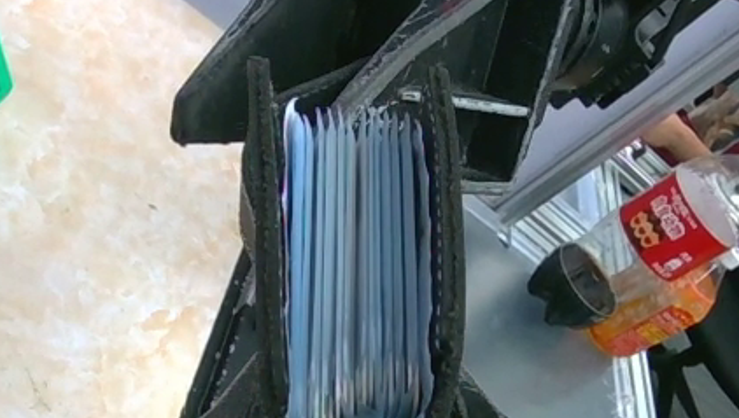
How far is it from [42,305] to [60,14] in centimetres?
29.7

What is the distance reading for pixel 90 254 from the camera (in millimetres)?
555

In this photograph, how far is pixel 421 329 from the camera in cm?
10.7

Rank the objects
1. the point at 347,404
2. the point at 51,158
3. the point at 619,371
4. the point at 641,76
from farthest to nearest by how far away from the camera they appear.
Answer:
1. the point at 619,371
2. the point at 51,158
3. the point at 641,76
4. the point at 347,404

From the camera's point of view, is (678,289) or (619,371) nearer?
(678,289)

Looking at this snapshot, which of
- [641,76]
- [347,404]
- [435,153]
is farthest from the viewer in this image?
[641,76]

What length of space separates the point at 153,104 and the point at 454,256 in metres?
0.626

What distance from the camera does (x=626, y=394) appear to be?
96.6 centimetres

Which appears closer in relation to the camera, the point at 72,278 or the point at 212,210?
the point at 72,278

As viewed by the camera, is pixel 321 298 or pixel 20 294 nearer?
pixel 321 298

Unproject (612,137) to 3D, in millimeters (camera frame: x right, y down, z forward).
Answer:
(287, -83, 912)

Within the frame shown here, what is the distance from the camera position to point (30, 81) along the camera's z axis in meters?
0.611

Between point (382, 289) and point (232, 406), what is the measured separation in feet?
0.091

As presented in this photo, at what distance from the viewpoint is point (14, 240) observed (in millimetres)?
520

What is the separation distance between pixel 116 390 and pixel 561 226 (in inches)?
30.33

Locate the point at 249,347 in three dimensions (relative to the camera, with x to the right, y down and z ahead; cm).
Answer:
(-9.8, 11.3, 60.7)

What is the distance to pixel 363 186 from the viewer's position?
119 millimetres

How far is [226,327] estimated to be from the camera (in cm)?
60.3

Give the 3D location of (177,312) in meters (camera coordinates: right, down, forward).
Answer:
(-0.149, 0.081, 0.580)

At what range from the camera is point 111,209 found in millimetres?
593

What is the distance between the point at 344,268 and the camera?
111mm

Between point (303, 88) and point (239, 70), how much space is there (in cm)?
2.5

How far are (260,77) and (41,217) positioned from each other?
1.573ft
